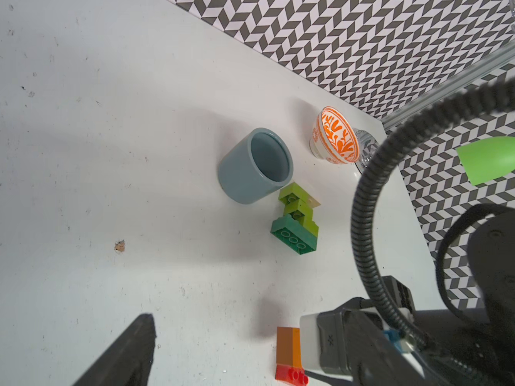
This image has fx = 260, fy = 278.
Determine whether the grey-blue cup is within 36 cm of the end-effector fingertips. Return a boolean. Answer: True
